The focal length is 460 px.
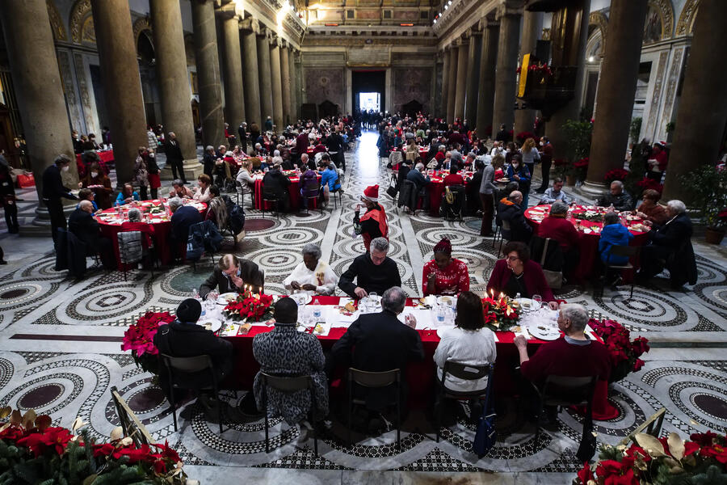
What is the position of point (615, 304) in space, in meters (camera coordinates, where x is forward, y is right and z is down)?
(5.60, 3.09, 0.76)

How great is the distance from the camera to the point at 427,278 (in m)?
4.41

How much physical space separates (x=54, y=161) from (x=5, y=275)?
2.36m

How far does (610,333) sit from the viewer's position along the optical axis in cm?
357

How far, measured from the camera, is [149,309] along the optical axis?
5.53 meters

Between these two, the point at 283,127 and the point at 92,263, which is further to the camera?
the point at 283,127

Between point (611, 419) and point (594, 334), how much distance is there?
27.8 inches

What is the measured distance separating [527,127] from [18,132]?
1586cm

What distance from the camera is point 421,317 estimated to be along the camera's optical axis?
150 inches

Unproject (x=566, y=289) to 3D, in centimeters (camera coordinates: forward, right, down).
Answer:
(602, 269, 63)

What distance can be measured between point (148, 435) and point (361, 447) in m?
1.62

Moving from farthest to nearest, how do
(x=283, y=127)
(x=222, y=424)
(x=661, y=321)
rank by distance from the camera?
1. (x=283, y=127)
2. (x=661, y=321)
3. (x=222, y=424)

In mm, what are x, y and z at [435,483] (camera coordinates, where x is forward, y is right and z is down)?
(3041, 483, 1611)

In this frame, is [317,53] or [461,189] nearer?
[461,189]

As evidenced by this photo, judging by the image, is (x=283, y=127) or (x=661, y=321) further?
(x=283, y=127)

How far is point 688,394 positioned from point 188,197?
730cm

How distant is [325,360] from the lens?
337 centimetres

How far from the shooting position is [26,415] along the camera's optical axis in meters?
2.08

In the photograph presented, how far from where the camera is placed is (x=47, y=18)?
7.68m

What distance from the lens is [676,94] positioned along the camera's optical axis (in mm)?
15000

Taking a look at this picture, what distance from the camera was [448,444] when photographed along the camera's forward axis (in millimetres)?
3379

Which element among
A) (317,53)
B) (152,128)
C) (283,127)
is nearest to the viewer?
(152,128)

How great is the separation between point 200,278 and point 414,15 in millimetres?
29981
